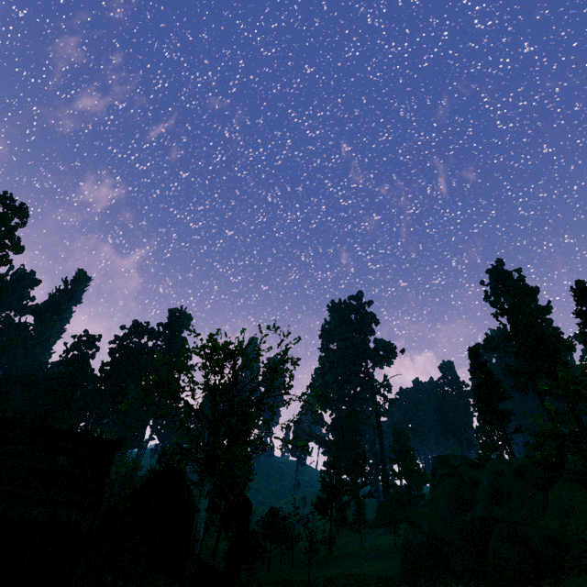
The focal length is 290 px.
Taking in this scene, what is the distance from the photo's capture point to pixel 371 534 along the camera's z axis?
188 ft

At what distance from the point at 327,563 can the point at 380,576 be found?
13.6m

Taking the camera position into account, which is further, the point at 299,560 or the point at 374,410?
the point at 374,410

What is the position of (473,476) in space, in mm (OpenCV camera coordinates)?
(21492, 21820, 35000)

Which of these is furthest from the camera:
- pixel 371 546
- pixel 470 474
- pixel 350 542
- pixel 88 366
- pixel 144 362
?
pixel 144 362

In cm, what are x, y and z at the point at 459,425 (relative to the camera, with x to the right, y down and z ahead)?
(4314, 3411, 7606)

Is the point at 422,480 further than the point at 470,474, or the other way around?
the point at 422,480

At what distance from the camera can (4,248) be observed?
61750mm

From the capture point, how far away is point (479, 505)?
2569 cm

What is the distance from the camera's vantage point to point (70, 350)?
70.6m

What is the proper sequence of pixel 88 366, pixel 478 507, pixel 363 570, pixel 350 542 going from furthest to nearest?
1. pixel 88 366
2. pixel 350 542
3. pixel 363 570
4. pixel 478 507

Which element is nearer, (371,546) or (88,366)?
(371,546)

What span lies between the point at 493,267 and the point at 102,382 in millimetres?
94177

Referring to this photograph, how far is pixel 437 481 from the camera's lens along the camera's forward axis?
39.9 metres

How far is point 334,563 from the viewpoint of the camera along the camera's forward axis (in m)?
35.8

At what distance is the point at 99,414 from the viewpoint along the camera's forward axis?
248 ft

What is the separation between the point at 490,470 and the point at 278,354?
1255 inches

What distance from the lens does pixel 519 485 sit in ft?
100

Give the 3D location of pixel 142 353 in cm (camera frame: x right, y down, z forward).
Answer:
(-4106, 1635, 7988)

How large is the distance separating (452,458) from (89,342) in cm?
7995

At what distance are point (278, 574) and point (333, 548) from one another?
1122 inches

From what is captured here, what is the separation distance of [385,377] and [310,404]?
2125 inches

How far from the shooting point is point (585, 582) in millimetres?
16312
